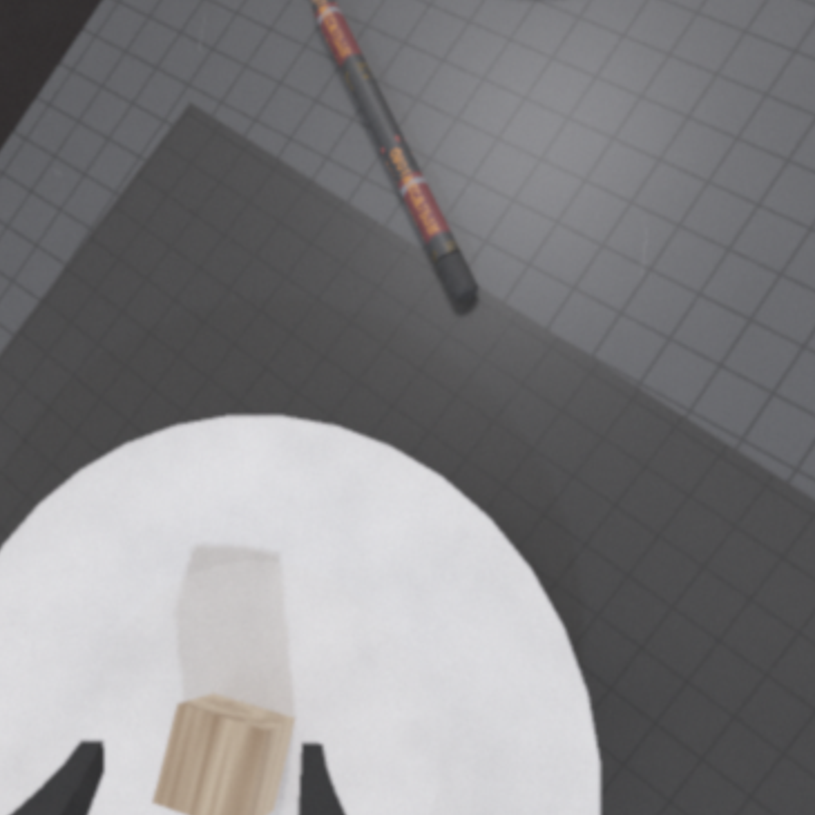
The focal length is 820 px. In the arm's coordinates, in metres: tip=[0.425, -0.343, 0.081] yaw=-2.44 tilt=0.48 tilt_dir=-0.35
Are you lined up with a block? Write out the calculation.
Block: at (224, 762)
Spot straight below the gripper: (330, 696)
Offset right in the image ≈ -0.021 m
Offset up in the image ≈ -0.015 m
Image right, in the arm's axes = (cos(yaw), sin(yaw)) = (cos(-2.44), sin(-2.44)) = (-0.764, -0.645)
Image up, in the arm's axes = (-sin(yaw), cos(yaw)) = (0.645, -0.764)
Move = offset right * image right + offset up * image up = -0.021 * (-0.764, -0.645) + (-0.015) * (0.645, -0.764) = (0.006, 0.025) m
Target = tip + move = (0.425, -0.343) + (0.006, 0.025) = (0.431, -0.318) m
Length of the move = sqrt(0.006^2 + 0.025^2) = 0.026 m
Lined up (within 0.02 m)? 0.026 >= 0.02, so no
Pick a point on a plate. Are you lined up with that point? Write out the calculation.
Plate: at (313, 635)
Spot straight below the gripper: (330, 696)
Offset right in the image ≈ -0.005 m
Offset up in the image ≈ 0.017 m
Image right, in the arm's axes = (cos(yaw), sin(yaw)) = (cos(-2.44), sin(-2.44)) = (-0.764, -0.645)
Image up, in the arm's axes = (-sin(yaw), cos(yaw)) = (0.645, -0.764)
Move = offset right * image right + offset up * image up = -0.005 * (-0.764, -0.645) + 0.017 * (0.645, -0.764) = (0.015, -0.010) m
Target = tip + move = (0.425, -0.343) + (0.015, -0.010) = (0.440, -0.353) m
Length of the move = sqrt(0.015^2 + (-0.010)^2) = 0.018 m
Lined up (within 0.02 m)? 0.018 < 0.02, so yes
